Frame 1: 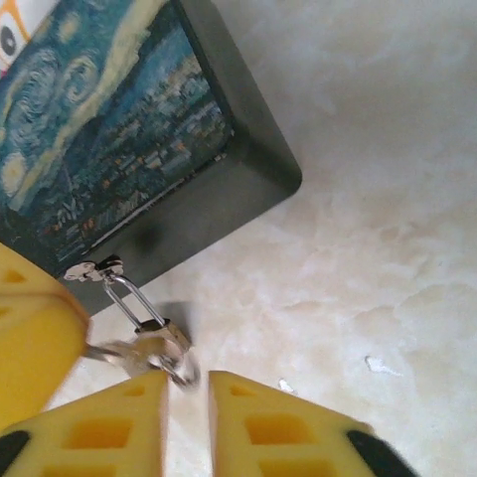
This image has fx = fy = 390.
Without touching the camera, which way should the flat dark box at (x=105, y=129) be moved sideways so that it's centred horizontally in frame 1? Right.
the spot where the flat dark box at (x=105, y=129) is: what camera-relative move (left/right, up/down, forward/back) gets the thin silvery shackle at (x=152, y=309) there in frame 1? Left: 0.9 inches, up: 4.1 inches, back: 1.5 inches.
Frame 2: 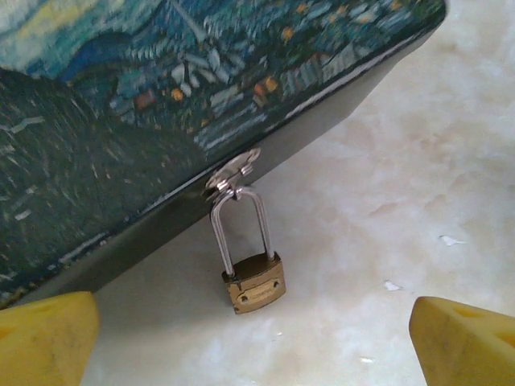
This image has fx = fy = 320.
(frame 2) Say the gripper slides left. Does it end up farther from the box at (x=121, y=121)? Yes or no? No.
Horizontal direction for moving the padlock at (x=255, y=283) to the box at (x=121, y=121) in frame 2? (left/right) Left.
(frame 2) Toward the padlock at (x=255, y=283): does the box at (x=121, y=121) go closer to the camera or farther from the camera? Farther.
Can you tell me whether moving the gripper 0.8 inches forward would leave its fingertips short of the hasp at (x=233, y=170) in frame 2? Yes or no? Yes.
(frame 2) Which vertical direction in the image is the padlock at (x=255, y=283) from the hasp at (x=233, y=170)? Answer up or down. Down.
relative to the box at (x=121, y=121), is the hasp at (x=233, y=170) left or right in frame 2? Right.
